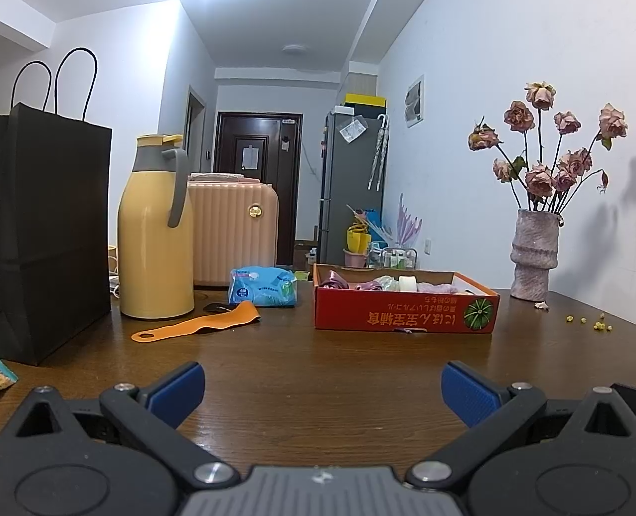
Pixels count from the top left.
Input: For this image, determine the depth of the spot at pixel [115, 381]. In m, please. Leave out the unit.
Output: 0.365
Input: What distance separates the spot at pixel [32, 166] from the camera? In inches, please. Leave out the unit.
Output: 13.7
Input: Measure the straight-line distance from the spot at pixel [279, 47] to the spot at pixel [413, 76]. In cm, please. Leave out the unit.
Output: 198.4
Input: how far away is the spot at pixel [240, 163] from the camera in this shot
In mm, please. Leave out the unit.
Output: 4972
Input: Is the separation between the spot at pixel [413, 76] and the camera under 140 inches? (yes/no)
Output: yes
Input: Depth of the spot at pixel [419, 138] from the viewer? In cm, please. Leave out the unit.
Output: 245.3
